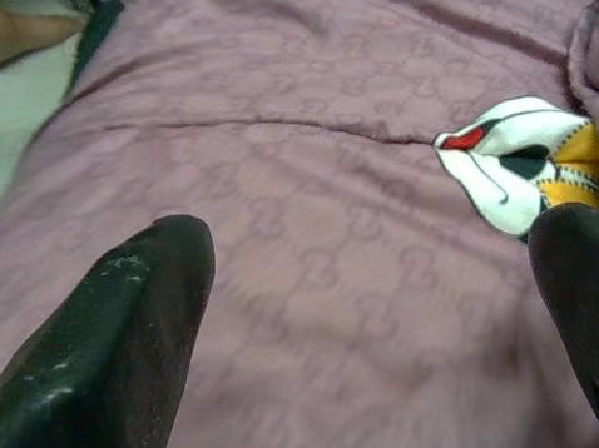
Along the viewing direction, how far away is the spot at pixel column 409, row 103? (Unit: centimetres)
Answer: It's 23.0 cm away.
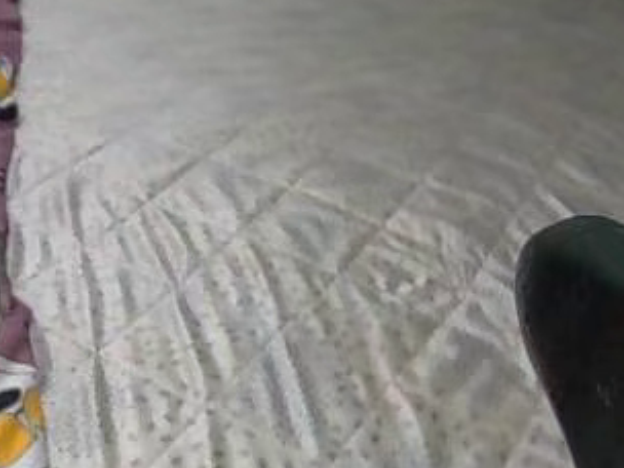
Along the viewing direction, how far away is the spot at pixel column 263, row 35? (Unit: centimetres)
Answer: It's 107.5 cm away.
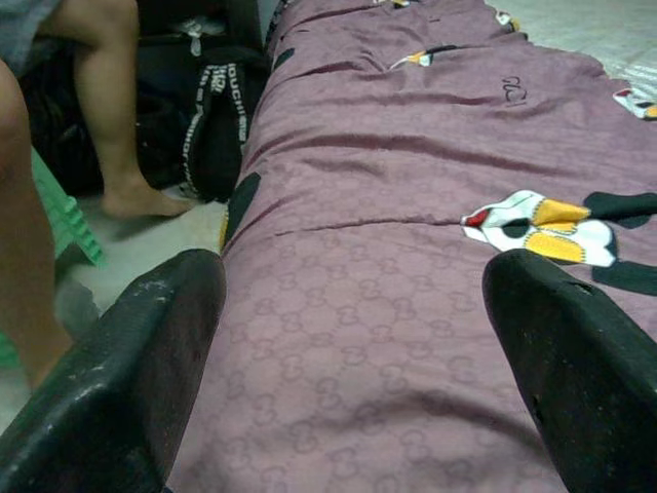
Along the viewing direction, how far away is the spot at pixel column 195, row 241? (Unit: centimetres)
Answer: It's 97.9 cm away.
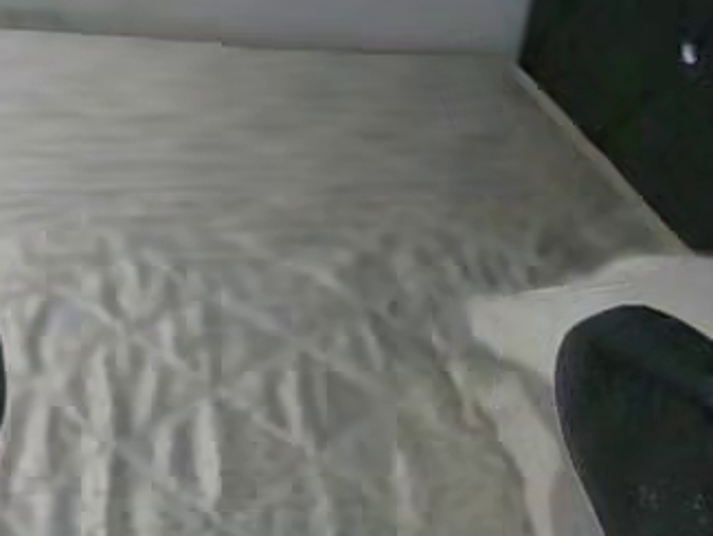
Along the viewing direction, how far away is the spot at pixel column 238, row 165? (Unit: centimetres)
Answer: It's 96.8 cm away.
